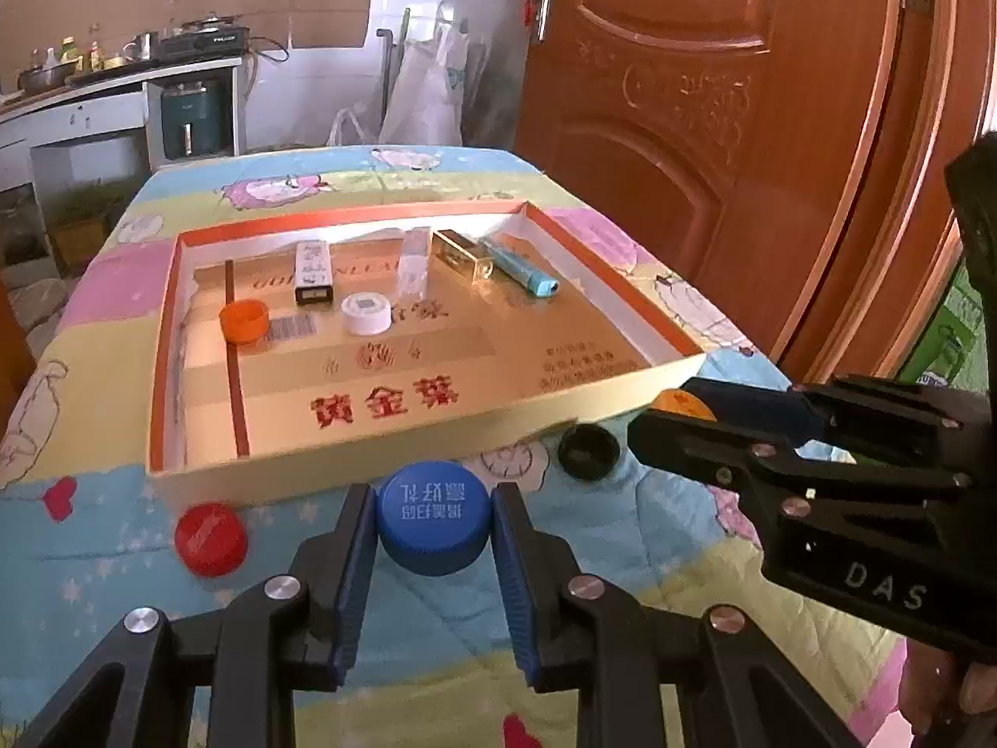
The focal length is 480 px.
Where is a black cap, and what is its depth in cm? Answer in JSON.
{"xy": [586, 452], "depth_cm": 22.1}
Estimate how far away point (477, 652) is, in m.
0.153
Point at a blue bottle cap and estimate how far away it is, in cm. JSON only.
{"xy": [432, 515], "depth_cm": 11.1}
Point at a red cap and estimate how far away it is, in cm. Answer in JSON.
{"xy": [211, 539], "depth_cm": 16.1}
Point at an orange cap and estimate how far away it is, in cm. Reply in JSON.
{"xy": [245, 322], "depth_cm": 25.0}
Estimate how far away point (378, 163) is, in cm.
55.7
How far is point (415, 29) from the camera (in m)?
1.700
